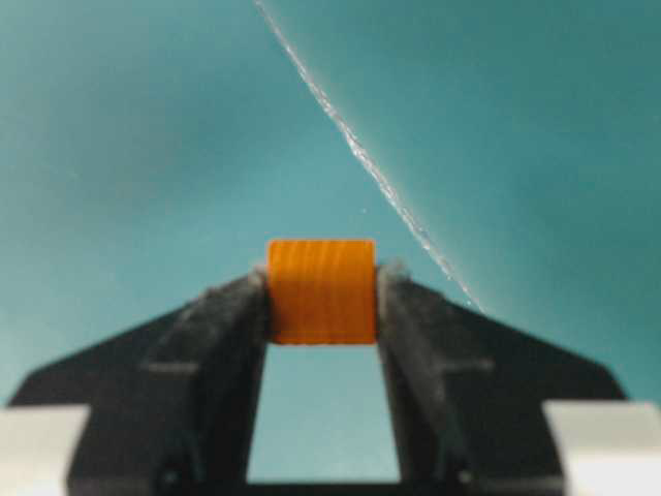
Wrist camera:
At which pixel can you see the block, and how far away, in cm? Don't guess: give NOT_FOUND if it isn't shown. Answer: x=321, y=290, 14 cm
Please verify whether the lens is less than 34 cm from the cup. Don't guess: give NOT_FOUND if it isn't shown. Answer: NOT_FOUND
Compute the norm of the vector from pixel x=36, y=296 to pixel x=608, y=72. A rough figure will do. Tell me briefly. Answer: About 28 cm.
